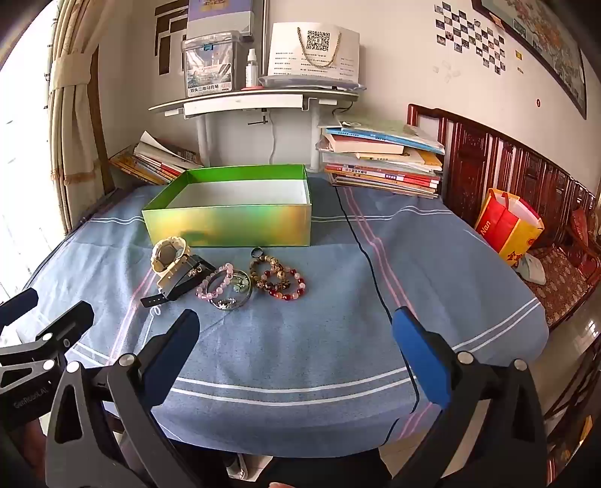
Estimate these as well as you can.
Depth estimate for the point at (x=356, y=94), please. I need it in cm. The depth is 40.1 cm.
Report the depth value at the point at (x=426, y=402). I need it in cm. 15.9 cm.
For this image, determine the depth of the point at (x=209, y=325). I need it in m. It's 0.240 m away.
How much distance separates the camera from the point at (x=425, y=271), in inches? I'd estimate 12.5 in.
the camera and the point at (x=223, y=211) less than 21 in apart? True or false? True.
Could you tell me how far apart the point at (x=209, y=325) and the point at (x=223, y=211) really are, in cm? Roughly 16.2 cm in a straight line.
